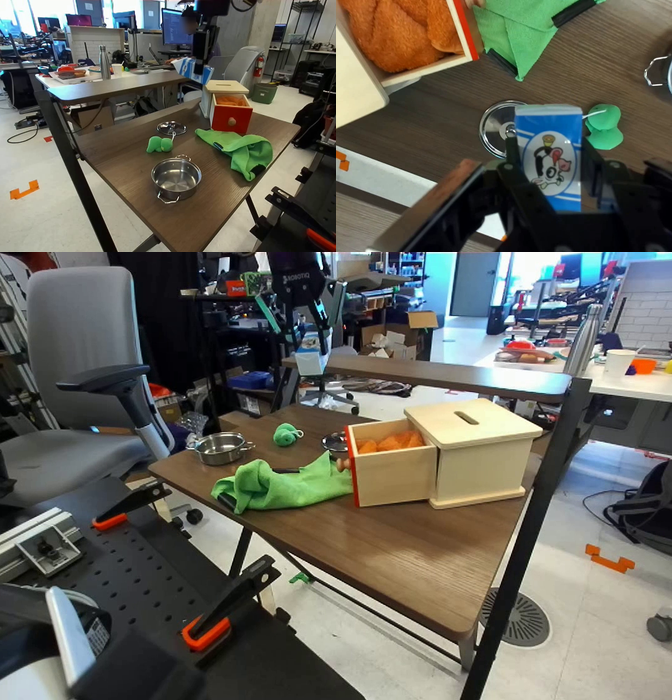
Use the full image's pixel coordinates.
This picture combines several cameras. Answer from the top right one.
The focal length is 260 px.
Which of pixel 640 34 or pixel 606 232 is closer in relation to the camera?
pixel 606 232

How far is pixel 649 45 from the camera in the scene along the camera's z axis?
320 millimetres

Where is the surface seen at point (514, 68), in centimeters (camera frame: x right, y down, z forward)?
(1.4, -7.7, 34.4)

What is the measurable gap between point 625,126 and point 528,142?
27.3 centimetres

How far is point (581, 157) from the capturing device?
0.152 m

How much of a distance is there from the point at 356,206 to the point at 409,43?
28.9cm

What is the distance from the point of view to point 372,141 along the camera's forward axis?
0.424 m

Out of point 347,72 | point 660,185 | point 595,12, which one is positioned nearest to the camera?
point 660,185

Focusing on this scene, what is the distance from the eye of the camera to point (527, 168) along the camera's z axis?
0.151m

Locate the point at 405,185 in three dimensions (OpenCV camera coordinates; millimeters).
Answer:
(-176, 106, 458)

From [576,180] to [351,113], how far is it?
0.230 meters

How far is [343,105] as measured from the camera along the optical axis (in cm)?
25.4

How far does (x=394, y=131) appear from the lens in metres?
0.412

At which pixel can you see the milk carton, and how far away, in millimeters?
(549, 161), 149 millimeters

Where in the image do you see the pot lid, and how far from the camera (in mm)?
(496, 122), 385 mm

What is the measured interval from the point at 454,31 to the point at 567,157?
0.191 m

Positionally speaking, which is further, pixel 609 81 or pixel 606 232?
pixel 609 81

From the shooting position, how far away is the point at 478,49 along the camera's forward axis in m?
0.289

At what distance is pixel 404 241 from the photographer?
8.0cm
